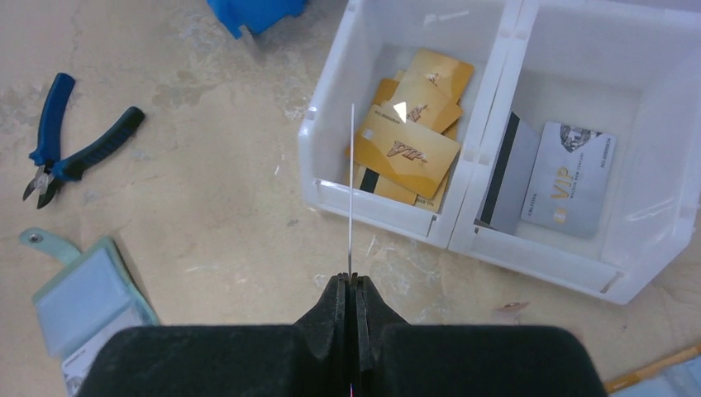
| the white two-compartment bin @ (397, 208) distance to camera | 26 centimetres |
| distance camera to the card @ (350, 190) | 27 centimetres |
| the spot at (590, 351) depth estimate | 26 centimetres |
| real distance the card @ (350, 190) to the white two-compartment bin @ (397, 208) | 4 centimetres |
